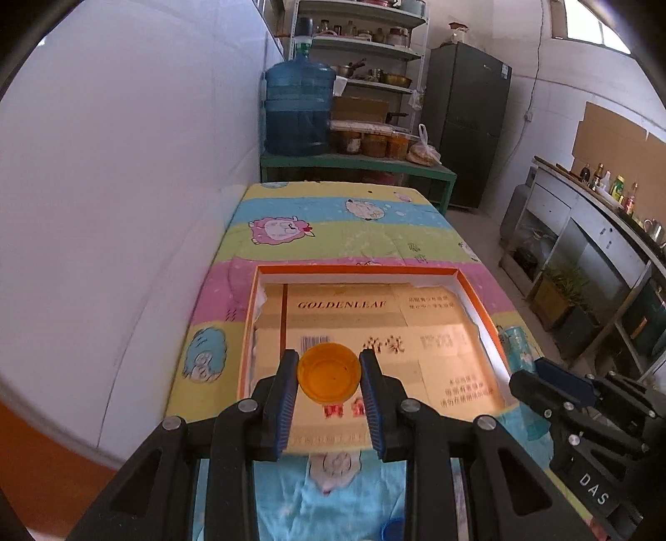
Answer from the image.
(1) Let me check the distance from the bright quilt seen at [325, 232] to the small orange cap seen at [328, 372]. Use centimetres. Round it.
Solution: approx. 38 cm
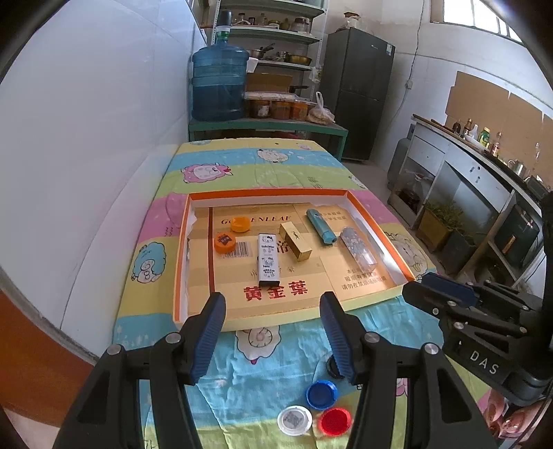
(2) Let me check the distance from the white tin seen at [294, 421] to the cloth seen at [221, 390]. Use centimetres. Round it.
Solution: approx. 7 cm
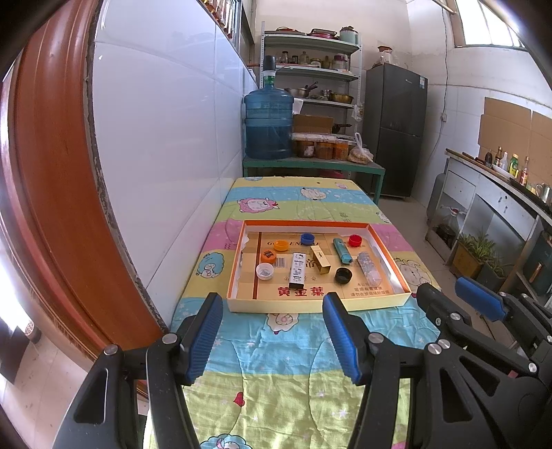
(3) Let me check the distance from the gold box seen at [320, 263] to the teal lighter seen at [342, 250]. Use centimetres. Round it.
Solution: approx. 7 cm
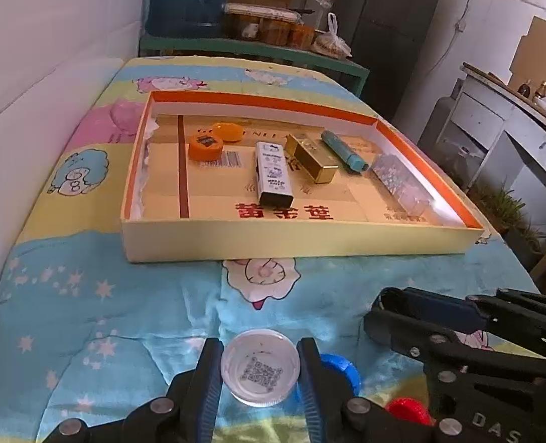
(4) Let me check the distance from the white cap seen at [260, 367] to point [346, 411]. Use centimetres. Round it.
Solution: approx. 5 cm
